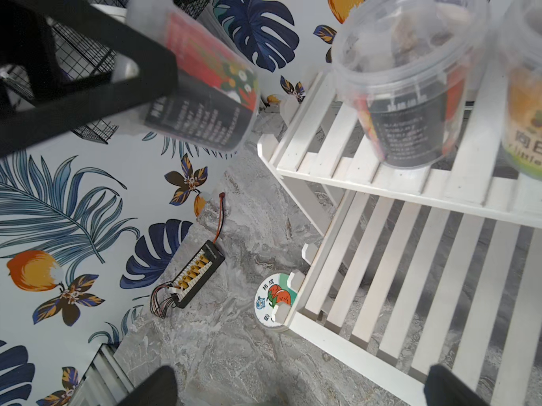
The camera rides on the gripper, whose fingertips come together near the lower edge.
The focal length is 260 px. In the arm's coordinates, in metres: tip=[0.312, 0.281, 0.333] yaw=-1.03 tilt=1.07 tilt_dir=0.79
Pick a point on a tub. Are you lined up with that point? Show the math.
Tub: at (203, 94)
Spot straight below the gripper: (404, 400)
Offset right in the image ≈ -0.039 m
Offset up in the image ≈ 0.120 m
Image right, in the arm's axes = (cos(yaw), sin(yaw)) = (cos(-1.03), sin(-1.03)) = (0.515, -0.857)
Image up, in the arm's axes = (-sin(yaw), cos(yaw)) = (0.857, 0.515)
Move = offset right * image right + offset up * image up = -0.039 * (0.515, -0.857) + 0.120 * (0.857, 0.515) = (0.083, 0.095) m
Goal = tip + move = (0.312, 0.281) + (0.083, 0.095) = (0.395, 0.376) m
Distance to move = sqrt(0.083^2 + 0.095^2) = 0.126 m
Lined up (within 0.02 m)? 0.126 >= 0.02, so no
